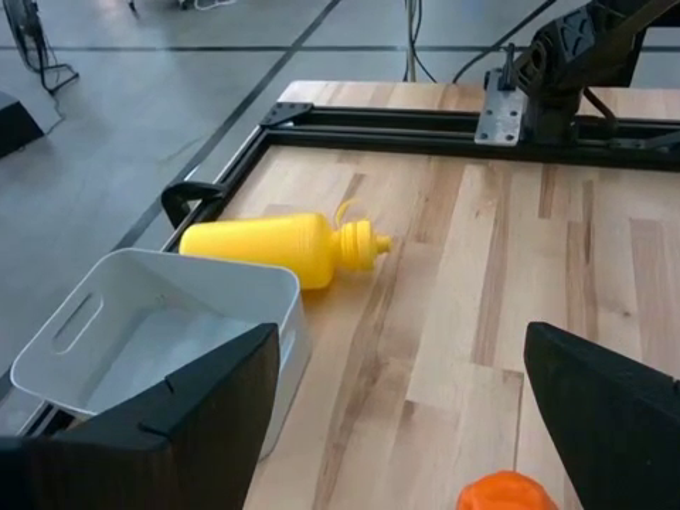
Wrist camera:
### How far apart are the point at 449,438 and the point at 492,431 in real space, point to point?
A: 0.015 m
B: 0.032 m
B

### If you measured straight from the point at 624,71 to the point at 635,465 with a ruler, what would you get?
A: 0.281 m
B: 1.461 m
C: 0.487 m
D: 0.843 m
D

### Okay, the point at 449,438 versus the point at 166,159: which one's closer to the camera?
A: the point at 166,159
B: the point at 449,438
B

### Quick one: the point at 624,71 nearer the lens than the point at 350,30?
A: No
B: Yes
B

### Does the camera see the point at 635,465 from a shorter distance than the point at 492,431?
A: Yes
B: No
A

### what is distance of the point at 605,404 to the camera
A: 0.117 m
B: 0.075 m
B

### For the log: distance between the point at 350,30 and the point at 605,404?
A: 1.374 m
B: 5.456 m
C: 2.175 m
D: 3.445 m
D

